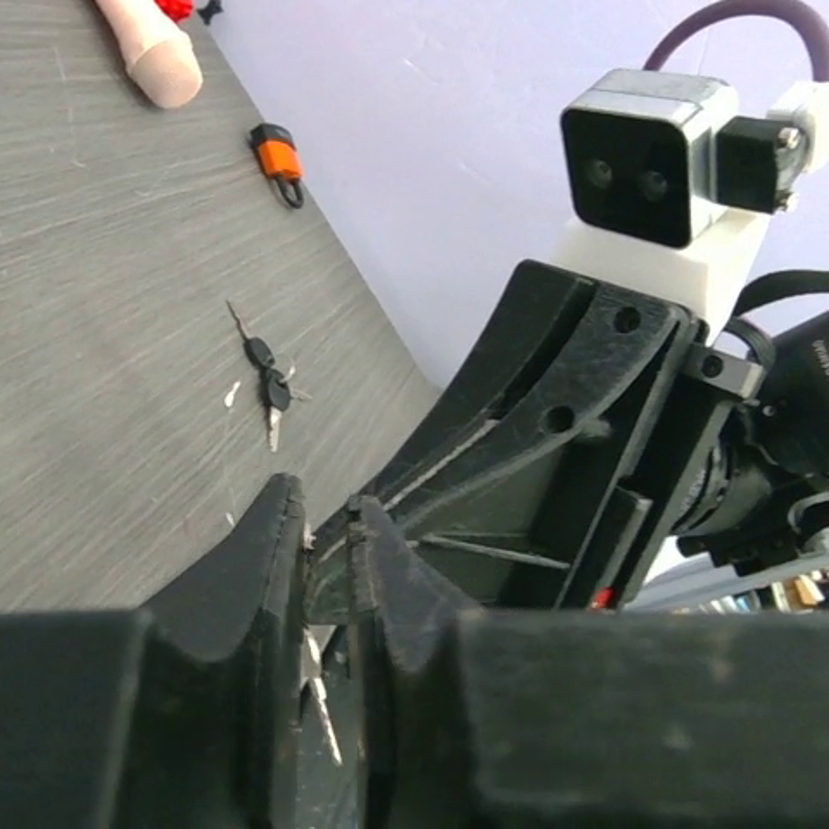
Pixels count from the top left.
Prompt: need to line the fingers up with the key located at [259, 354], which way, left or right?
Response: left

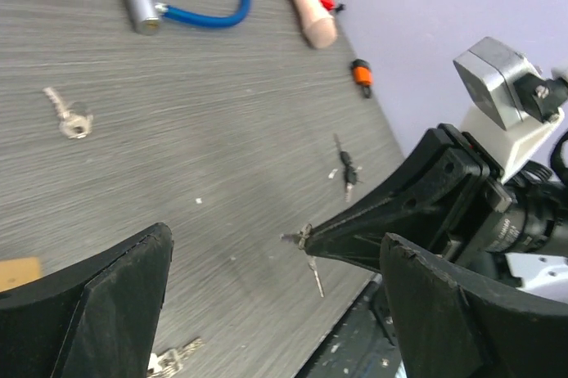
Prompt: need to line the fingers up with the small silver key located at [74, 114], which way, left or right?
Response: left

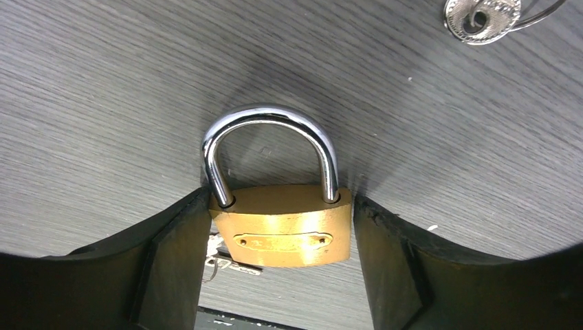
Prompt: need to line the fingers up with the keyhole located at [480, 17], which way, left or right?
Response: right

